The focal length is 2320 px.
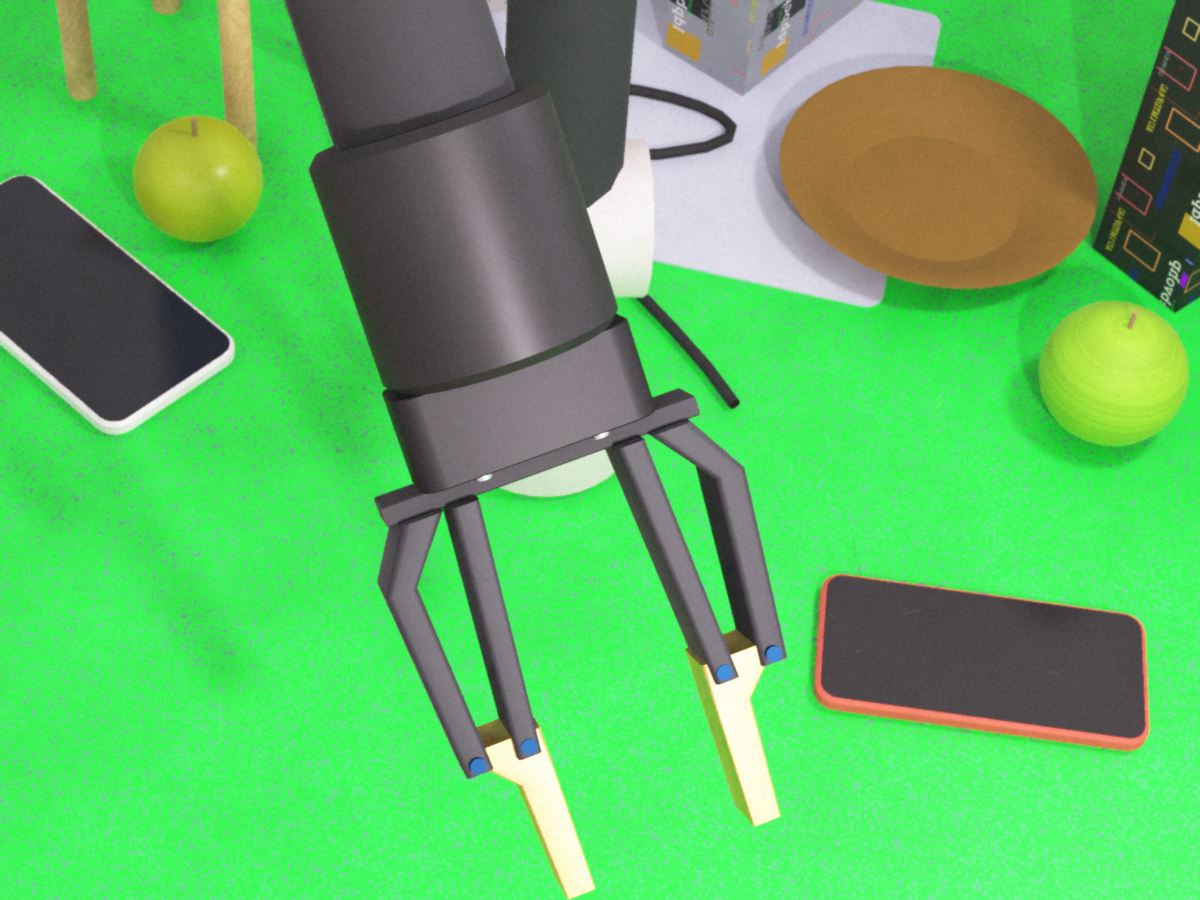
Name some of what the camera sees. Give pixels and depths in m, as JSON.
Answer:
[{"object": "phone", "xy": [982, 662], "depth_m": 0.992}]

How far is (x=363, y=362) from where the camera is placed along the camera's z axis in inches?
42.74

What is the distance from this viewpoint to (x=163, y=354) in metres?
1.069

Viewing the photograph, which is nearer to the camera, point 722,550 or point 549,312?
point 549,312

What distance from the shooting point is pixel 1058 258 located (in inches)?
44.56

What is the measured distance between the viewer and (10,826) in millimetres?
917

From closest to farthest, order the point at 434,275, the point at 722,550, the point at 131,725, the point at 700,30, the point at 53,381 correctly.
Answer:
the point at 434,275, the point at 722,550, the point at 131,725, the point at 53,381, the point at 700,30

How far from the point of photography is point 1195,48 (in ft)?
3.452

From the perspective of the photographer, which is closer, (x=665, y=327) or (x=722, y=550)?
(x=722, y=550)

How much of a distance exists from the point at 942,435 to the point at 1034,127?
0.207 m

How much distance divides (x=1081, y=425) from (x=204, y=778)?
423mm

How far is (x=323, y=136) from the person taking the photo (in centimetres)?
118.1

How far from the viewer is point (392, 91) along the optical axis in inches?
23.43

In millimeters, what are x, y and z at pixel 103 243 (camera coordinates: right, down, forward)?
(-237, -99, 1111)

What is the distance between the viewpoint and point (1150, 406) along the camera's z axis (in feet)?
3.430

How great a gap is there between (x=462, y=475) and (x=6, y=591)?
42.7 centimetres

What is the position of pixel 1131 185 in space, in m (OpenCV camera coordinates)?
(0.258, -0.128, 1.126)

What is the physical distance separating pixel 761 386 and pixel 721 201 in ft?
0.403
